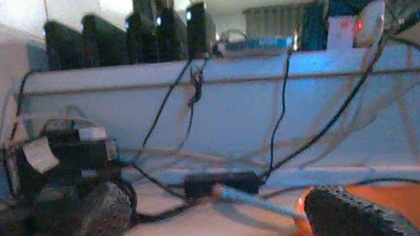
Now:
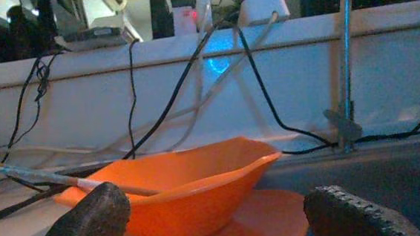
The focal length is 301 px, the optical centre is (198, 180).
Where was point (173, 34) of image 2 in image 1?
[325, 45]
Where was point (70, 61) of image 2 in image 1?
[222, 66]
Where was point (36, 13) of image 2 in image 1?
[187, 16]
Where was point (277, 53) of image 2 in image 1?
out of view
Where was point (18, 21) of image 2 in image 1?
[166, 23]
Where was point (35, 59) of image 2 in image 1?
[186, 62]
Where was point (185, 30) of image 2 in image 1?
[340, 41]
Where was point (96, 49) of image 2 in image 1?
[252, 57]
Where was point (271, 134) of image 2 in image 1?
out of view
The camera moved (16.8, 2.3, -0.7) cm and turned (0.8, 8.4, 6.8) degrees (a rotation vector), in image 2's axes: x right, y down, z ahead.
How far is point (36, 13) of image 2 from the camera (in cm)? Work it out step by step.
Match in image 1: (187, 16)
Lens distortion: small
Corrected for the turn = (187, 16) rotated by (-0.8, -8.4, -6.8) degrees = (123, 23)
Shift in x = 123 - 36 = 87 px
Pixels from centre = 123 - 198 = -75 px
Depth = (focal length * move right - pixels from centre * move ahead) / shift = (301 * 16.8 - (-75) * (-0.7)) / 87 = (5056.8 - 52.5) / 87 = 5004.3 / 87 = 57.5 cm
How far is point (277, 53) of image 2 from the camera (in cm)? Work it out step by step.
Match in image 1: out of view, so can't triangulate
Depth: about 52.6 cm
